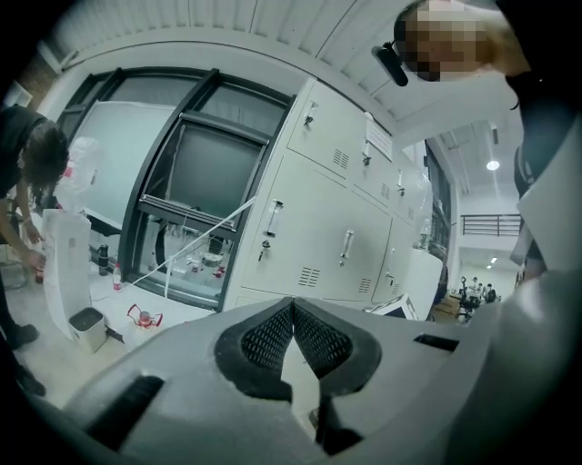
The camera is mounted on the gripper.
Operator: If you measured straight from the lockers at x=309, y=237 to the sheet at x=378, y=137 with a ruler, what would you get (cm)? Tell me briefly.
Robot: About 66.7 centimeters apart.
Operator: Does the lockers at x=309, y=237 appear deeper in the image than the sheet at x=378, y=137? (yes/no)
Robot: No
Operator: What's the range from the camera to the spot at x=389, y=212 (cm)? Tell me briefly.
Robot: Around 58.6 centimeters.
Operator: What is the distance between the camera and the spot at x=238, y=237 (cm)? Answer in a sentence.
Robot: Its depth is about 100.2 centimeters.
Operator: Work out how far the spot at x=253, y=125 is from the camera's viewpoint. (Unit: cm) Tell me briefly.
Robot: Close to 113.6 centimeters.
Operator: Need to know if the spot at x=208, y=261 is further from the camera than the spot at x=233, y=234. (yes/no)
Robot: Yes
